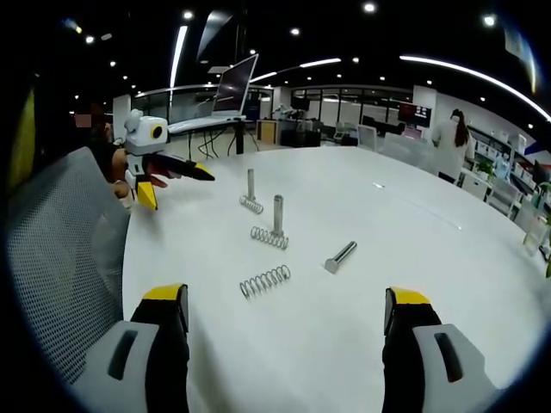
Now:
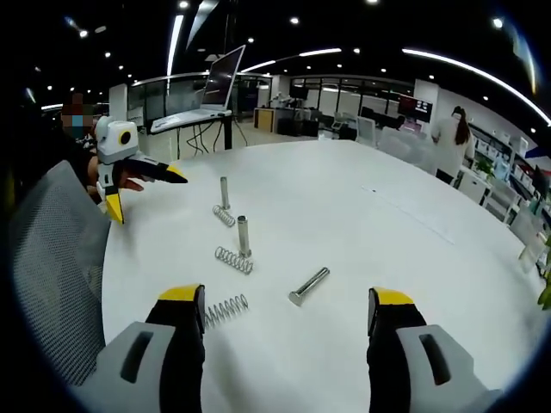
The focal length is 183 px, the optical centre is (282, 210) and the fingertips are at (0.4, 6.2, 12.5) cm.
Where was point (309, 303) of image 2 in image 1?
[343, 270]
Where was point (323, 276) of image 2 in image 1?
[352, 247]
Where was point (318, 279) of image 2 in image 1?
[350, 249]
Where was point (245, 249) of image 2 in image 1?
[278, 230]
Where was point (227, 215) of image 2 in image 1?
[255, 204]
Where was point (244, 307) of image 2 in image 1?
[285, 276]
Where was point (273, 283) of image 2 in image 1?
[308, 255]
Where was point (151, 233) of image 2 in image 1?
[179, 222]
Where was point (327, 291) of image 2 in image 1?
[356, 262]
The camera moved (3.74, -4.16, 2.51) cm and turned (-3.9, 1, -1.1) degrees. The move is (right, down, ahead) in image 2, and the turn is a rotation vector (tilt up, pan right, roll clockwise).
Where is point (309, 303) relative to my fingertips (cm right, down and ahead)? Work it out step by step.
Match in image 1: (343, 270)
Lens distortion: too large to triangulate
Depth by eye ≈ 17.8 cm
Right of the camera ≈ 2.9 cm
Down from the camera ≈ 10.1 cm
From the fingertips = (right, down, depth) − fingertips = (2.9, 10.1, 17.8) − (0.4, 6.2, 12.5) = (2.5, 3.9, 5.3) cm
Between the fingers? no
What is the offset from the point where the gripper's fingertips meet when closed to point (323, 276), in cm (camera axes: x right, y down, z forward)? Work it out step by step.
Match in image 1: (352, 247)
Lens distortion: small
Corrected for the turn = (352, 247) rotated by (3.9, -1, 1.1) degrees = (347, 235)
Shift in y = 235 − 276 = -41 px
Pixels from centre = 235 − 210 = 25 px
Depth = (focal length × move down − pixels from centre × move ahead) ÷ shift = (183 × (-4.16) − 25 × 2.51) ÷ (-41) = (-761.28 − 62.75) ÷ (-41) = -824.03 ÷ (-41) = 20.1 cm
Right of the camera ≈ 4.7 cm
Down from the camera ≈ 7.8 cm
From the fingertips = (right, down, depth) − fingertips = (4.7, 7.8, 20.1) − (0.4, 6.2, 12.5) = (4.3, 1.6, 7.6) cm
Between the fingers? no
